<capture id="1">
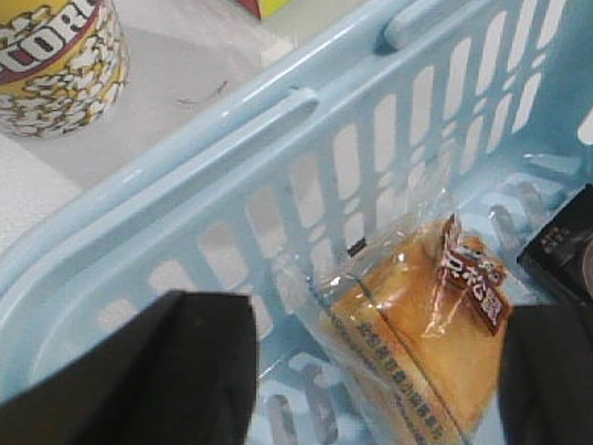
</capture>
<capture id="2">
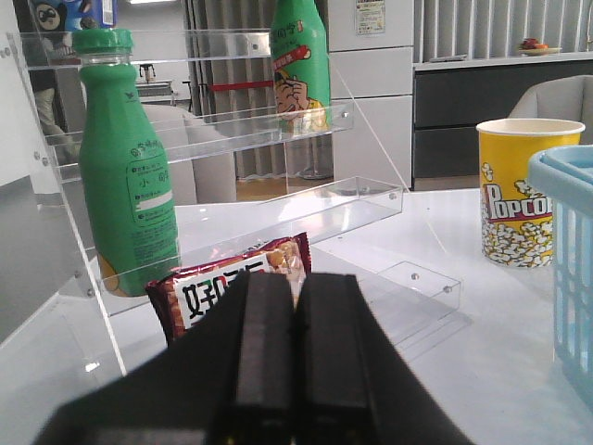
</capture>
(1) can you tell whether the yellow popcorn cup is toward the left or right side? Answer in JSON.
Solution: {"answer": "right"}
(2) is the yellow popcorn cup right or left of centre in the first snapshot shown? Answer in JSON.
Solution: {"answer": "left"}
